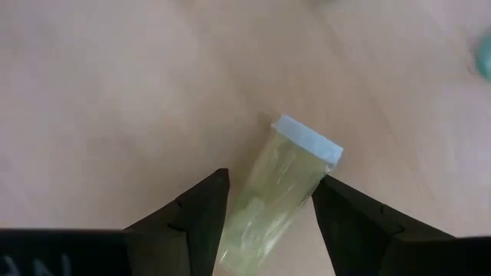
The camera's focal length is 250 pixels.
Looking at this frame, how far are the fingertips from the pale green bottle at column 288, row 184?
0.4 in
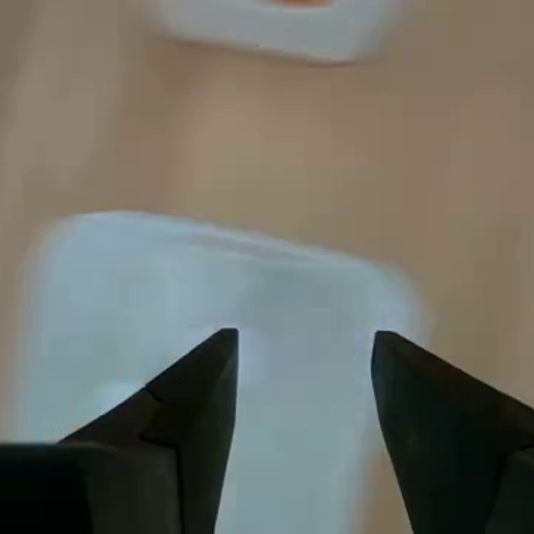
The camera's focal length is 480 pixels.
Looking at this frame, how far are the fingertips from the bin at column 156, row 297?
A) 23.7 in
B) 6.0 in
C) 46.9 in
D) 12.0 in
B
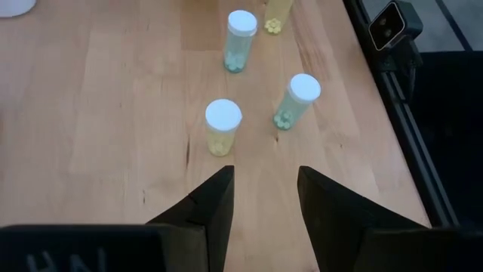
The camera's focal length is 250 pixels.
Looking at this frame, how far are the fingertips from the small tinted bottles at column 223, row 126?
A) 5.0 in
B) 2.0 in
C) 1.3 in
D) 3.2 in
D
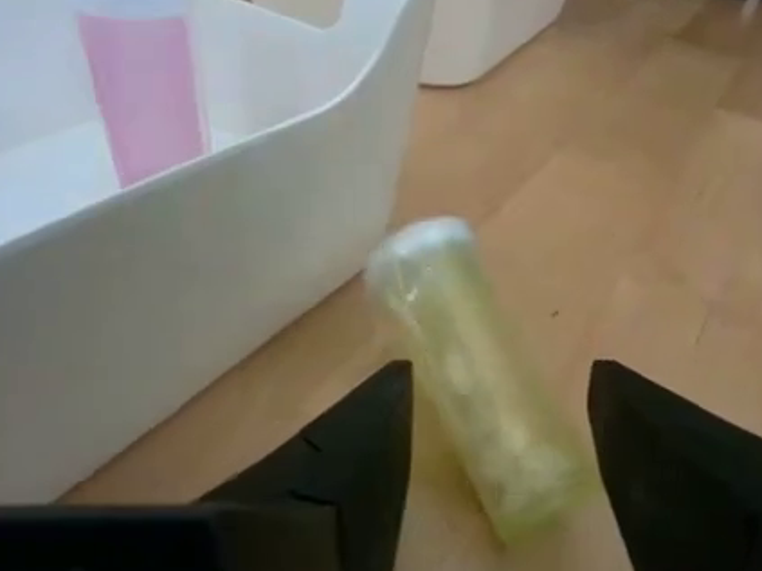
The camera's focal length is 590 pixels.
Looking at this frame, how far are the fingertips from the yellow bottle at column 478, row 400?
0.3 in
